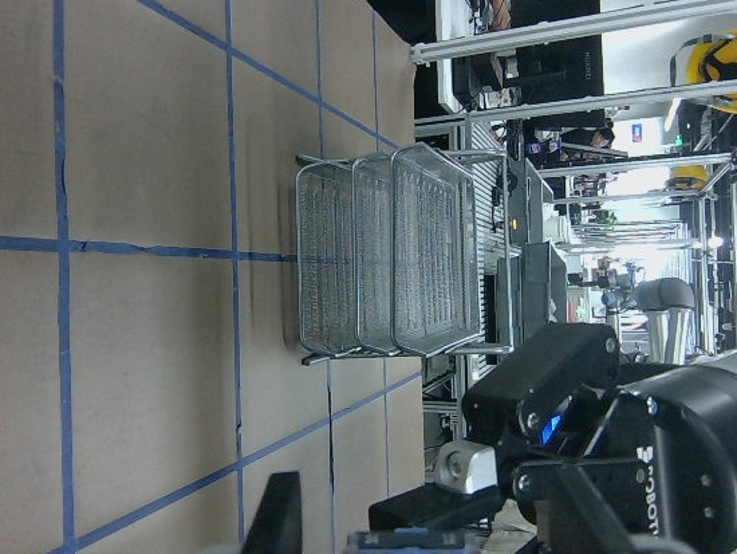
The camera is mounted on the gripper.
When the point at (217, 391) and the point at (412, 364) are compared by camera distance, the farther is the point at (412, 364).
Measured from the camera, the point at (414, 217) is 0.855 metres away.
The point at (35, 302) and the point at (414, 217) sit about 0.506 metres from each other.
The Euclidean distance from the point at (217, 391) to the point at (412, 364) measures 0.687 metres.
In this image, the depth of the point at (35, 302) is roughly 0.472 metres.
